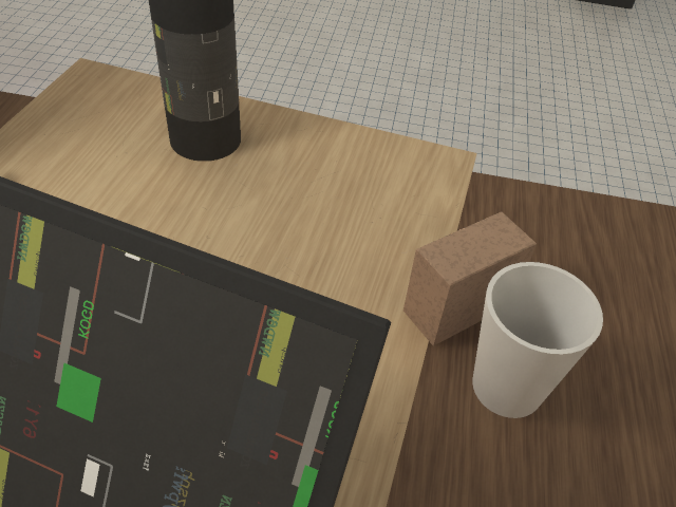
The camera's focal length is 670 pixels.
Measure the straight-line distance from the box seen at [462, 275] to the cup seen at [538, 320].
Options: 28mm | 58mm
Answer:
58mm
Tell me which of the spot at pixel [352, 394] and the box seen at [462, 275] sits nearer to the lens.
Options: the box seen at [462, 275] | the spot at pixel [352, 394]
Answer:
the spot at pixel [352, 394]
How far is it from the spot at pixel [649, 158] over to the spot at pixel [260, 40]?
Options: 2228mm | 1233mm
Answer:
1233mm
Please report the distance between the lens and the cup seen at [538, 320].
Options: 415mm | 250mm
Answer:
415mm
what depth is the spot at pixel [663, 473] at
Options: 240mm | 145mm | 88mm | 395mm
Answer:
395mm
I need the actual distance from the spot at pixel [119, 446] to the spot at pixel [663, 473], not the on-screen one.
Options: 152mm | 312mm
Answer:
312mm
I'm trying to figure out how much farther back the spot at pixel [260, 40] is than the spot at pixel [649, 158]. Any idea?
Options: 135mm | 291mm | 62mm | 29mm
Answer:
291mm
